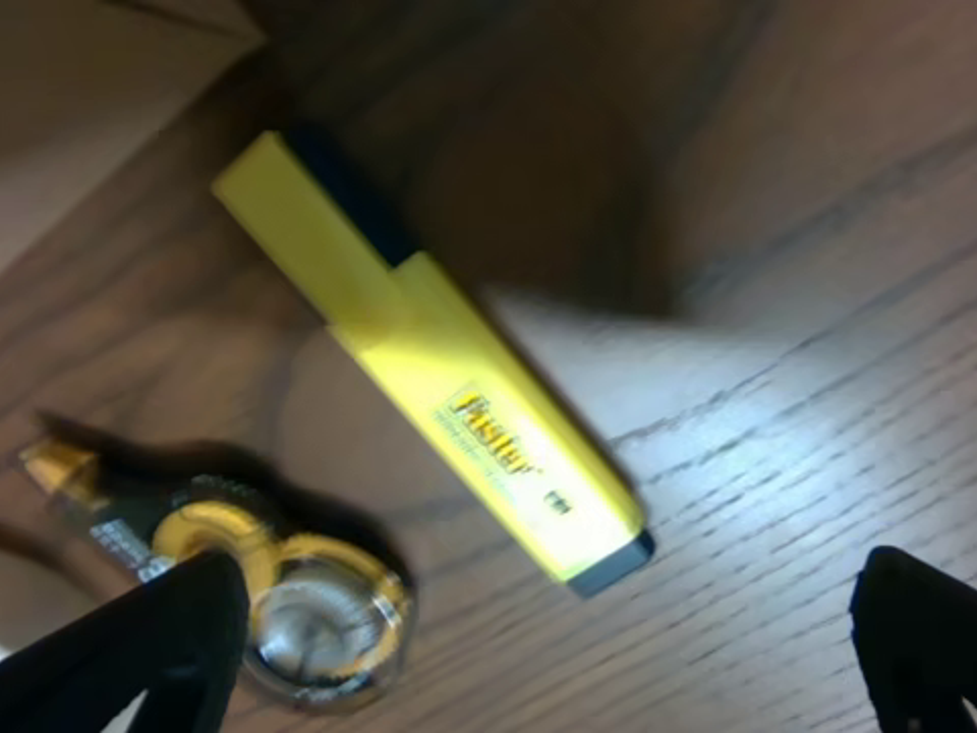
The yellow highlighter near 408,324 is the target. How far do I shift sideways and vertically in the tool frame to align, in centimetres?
2.7 cm to the left, 2.3 cm up
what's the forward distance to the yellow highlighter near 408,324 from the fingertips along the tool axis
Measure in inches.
2.1 in
